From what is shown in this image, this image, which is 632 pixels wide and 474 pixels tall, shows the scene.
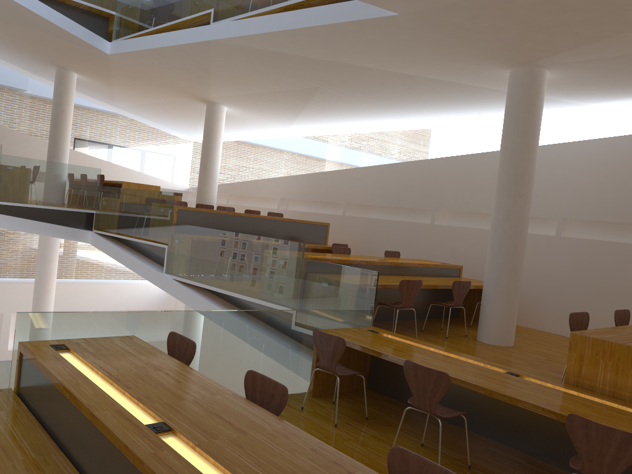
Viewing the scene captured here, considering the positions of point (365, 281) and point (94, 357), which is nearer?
point (94, 357)

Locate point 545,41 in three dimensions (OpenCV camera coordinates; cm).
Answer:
(229, -195, 546)

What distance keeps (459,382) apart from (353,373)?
90cm

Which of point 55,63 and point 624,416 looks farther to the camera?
point 55,63

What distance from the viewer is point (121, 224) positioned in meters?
9.19

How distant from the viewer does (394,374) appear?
5.16 m

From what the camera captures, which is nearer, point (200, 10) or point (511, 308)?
point (511, 308)

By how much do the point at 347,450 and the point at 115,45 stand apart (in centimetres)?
845

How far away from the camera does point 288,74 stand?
8.57m

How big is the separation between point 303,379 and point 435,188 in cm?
541

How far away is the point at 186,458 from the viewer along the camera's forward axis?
2177 mm

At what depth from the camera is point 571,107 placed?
785cm

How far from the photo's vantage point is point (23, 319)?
3561mm

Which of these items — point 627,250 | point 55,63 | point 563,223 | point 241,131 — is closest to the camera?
point 627,250

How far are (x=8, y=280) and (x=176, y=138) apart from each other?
19.0 ft

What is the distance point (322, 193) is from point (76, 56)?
552cm

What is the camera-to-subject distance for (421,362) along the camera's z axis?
4142 mm

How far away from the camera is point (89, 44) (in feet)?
31.6

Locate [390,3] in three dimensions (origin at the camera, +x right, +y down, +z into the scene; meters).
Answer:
(0.70, -2.17, 5.09)

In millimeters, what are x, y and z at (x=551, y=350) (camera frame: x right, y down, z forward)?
(2773, 1341, 6447)

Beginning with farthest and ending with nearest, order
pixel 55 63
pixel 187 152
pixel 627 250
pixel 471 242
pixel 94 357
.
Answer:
pixel 187 152 > pixel 55 63 > pixel 471 242 > pixel 627 250 > pixel 94 357

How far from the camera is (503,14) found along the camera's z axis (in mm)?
4976

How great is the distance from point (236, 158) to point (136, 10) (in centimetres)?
551
